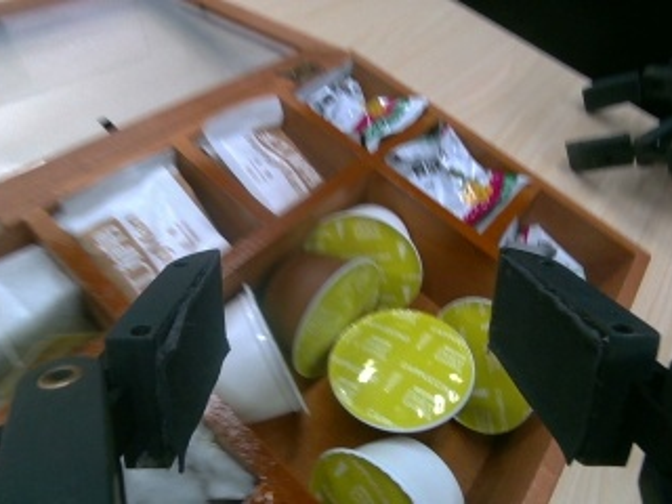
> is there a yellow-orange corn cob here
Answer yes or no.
no
